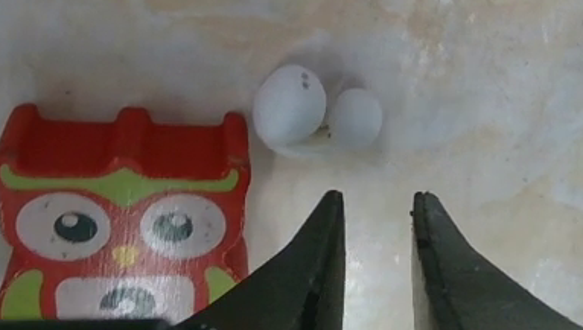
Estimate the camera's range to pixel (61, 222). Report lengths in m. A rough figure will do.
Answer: 0.14 meters
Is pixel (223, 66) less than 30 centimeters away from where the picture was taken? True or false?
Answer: true
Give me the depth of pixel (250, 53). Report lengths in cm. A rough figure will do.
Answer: 14 centimeters
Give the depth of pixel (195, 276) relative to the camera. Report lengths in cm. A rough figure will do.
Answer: 15 centimeters
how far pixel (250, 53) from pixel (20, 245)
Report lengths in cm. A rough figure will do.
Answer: 6 centimeters
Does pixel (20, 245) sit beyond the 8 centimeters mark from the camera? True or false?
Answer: true
